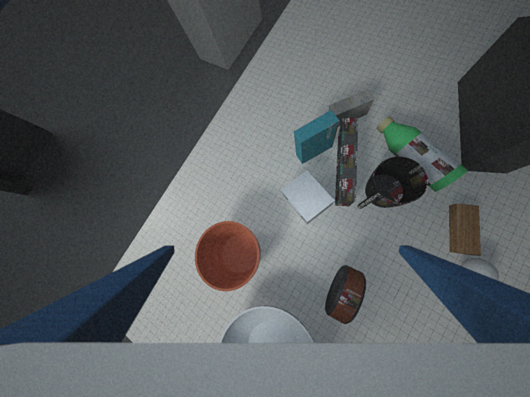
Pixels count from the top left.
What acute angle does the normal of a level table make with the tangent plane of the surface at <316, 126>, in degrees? 90°
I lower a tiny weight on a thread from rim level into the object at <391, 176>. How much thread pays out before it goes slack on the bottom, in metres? 0.071 m
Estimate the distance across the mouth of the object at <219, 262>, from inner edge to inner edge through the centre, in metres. 0.108 m
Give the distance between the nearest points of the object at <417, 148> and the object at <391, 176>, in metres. 0.017 m
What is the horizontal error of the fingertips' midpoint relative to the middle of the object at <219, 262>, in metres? 0.125 m
